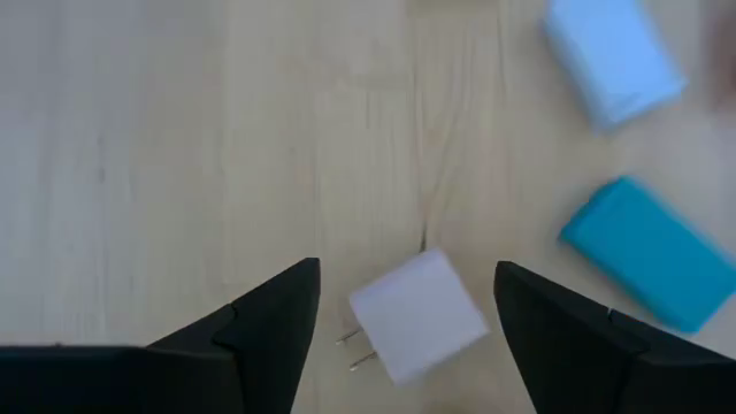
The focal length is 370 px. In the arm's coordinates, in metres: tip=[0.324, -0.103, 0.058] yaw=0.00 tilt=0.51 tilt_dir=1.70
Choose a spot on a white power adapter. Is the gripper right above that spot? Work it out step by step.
White power adapter: pixel (416, 315)
Spot straight below the gripper: (403, 273)
Gap right in the image ≈ 0.004 m
Gap up in the image ≈ -0.016 m
Image right, in the arm's axes = (cos(yaw), sin(yaw)) = (cos(0.00), sin(0.00)) = (1.000, 0.000)
Image up, in the arm's axes = (-sin(yaw), cos(yaw)) = (0.000, 1.000)
Move = gap right × image right + gap up × image up = 0.004 × (1.000, 0.000) + (-0.016) × (0.000, 1.000) = (0.004, -0.016) m
Target = tip + move = (0.324, -0.103) + (0.004, -0.016) = (0.328, -0.119) m
Distance to move = √(0.004² + (-0.016)²) = 0.016 m
Lined up (within 0.02 m)? 0.016 < 0.02, so yes
